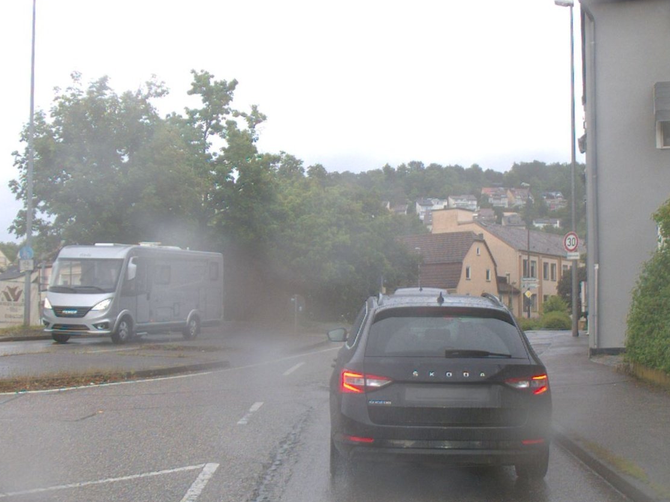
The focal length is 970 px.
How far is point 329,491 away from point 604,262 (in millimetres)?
14528

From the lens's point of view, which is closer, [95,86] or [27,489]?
[27,489]

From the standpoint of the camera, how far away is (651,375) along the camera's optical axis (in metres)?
14.7

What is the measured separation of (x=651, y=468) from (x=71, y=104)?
2779 centimetres

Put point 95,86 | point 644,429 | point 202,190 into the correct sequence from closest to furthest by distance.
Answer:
1. point 644,429
2. point 95,86
3. point 202,190

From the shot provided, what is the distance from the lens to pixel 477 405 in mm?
6690

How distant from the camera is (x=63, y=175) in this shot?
3336cm

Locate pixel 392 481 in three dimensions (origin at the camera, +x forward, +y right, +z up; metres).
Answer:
(6.87, 0.41, -1.57)

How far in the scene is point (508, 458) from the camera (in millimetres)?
6632

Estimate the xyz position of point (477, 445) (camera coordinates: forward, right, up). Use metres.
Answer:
(6.63, 0.98, -1.29)

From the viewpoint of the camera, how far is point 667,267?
1416 centimetres

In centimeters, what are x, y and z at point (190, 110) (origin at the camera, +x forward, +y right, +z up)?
(4165, -609, 565)

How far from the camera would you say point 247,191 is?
44.2 meters

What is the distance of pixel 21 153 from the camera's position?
32.4m

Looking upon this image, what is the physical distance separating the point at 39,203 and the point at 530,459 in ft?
89.9

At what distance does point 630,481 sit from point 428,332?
2070 mm

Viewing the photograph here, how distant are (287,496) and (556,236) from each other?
24148 mm

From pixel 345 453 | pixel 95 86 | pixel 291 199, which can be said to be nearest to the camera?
pixel 345 453

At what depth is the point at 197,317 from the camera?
29783mm

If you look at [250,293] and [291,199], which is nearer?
[250,293]

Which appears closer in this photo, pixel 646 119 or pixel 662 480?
pixel 662 480

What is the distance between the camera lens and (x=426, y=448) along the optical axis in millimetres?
6581

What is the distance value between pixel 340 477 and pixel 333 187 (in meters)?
60.4
